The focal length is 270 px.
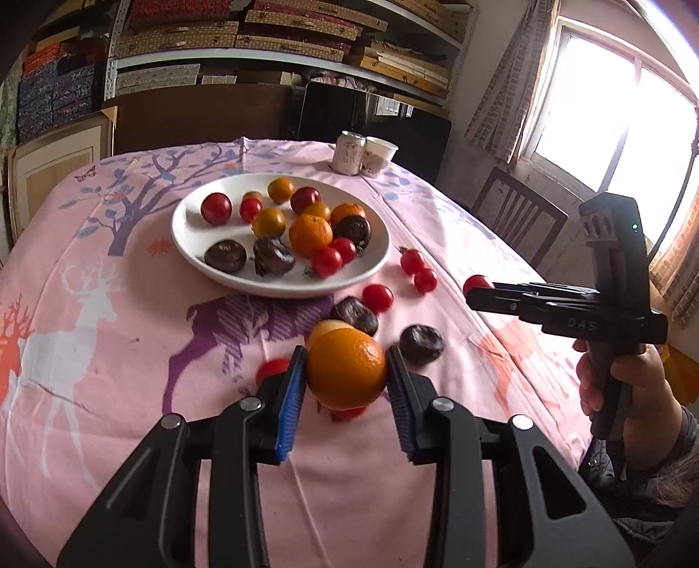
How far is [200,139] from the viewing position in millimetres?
926

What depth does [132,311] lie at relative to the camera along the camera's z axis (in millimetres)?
185

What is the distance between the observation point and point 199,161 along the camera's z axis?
1.477ft

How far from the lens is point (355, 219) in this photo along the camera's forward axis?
0.995 ft

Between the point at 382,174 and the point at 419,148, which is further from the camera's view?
the point at 419,148

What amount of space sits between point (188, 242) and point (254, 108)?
1.069 m

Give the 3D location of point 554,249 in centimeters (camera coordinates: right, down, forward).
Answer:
(116.9, -21.7, 116.4)

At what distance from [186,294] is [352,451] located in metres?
0.196

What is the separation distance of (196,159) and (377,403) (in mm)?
553

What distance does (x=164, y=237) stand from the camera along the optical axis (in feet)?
0.869

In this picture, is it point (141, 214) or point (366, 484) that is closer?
point (366, 484)

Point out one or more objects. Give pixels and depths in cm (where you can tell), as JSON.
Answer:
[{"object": "wooden chair", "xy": [518, 221], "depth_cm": 84.9}, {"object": "white plate", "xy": [188, 245]}]

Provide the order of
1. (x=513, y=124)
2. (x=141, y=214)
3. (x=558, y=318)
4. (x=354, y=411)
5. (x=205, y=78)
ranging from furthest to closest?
(x=513, y=124) → (x=205, y=78) → (x=141, y=214) → (x=354, y=411) → (x=558, y=318)

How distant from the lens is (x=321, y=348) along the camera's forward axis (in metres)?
0.109

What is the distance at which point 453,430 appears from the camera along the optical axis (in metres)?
0.064

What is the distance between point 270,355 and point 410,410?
0.148 meters

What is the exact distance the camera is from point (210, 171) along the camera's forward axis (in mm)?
429

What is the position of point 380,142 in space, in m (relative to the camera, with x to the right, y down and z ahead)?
(0.081, -0.339, 0.559)
